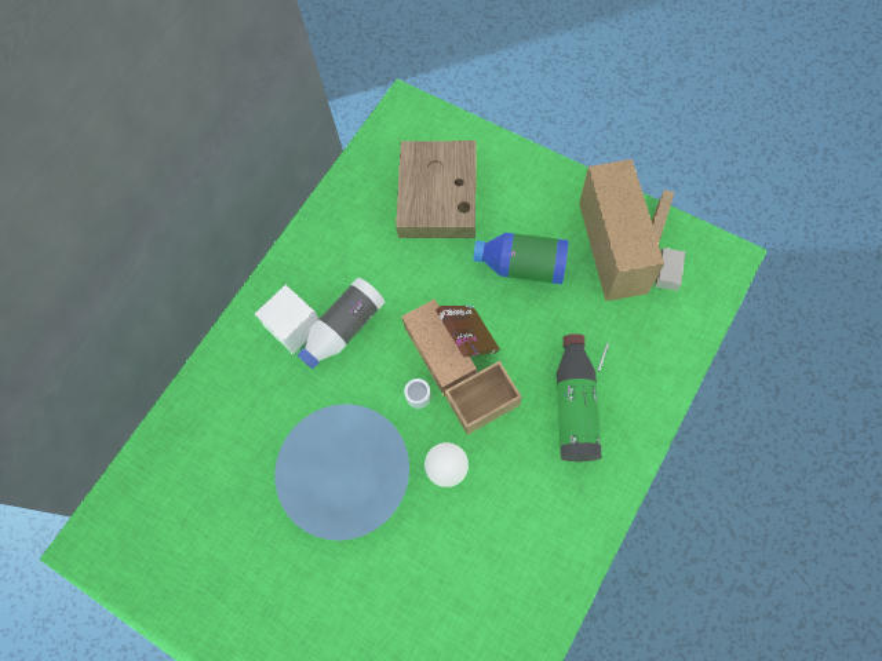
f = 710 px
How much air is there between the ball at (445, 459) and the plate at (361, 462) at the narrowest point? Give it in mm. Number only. 23
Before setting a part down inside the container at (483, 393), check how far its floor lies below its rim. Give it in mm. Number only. 41
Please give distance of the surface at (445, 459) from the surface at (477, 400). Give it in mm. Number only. 113
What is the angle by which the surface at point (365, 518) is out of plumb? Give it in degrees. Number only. 75
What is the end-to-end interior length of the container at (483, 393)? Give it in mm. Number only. 77
